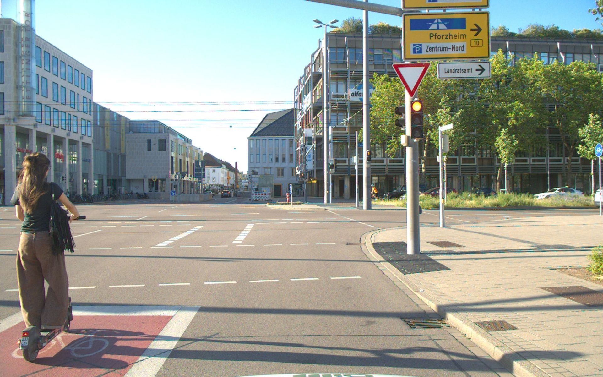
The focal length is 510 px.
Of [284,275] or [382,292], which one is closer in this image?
[382,292]

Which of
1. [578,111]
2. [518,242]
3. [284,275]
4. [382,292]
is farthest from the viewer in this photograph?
[578,111]

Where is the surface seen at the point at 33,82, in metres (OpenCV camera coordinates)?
(-33.12, -11.91, 61.63)

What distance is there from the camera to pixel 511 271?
28.1 feet

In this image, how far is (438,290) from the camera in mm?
7356

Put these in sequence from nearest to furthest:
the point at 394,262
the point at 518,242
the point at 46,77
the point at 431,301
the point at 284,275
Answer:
the point at 431,301 → the point at 284,275 → the point at 394,262 → the point at 518,242 → the point at 46,77

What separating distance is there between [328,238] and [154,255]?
5318 mm

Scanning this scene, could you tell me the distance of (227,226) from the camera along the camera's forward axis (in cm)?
1897

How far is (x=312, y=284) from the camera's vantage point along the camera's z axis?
7982 millimetres

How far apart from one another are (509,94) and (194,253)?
5460 cm

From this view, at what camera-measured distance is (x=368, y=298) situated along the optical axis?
699 centimetres

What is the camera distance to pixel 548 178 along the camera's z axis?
237ft

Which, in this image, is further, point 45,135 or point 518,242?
point 45,135

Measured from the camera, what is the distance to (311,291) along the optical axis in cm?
745

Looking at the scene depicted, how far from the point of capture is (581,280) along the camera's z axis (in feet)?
24.9

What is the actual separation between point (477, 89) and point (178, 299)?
57995 millimetres

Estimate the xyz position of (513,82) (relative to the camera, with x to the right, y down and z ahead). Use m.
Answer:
(24.03, -11.41, 58.89)

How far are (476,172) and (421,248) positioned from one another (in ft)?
197

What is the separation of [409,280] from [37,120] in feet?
227

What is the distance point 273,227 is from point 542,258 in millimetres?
10346

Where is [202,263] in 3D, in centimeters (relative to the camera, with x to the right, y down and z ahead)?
(-204, 145, 991)

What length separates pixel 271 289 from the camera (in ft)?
24.3

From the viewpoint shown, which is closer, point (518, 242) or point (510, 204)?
point (518, 242)
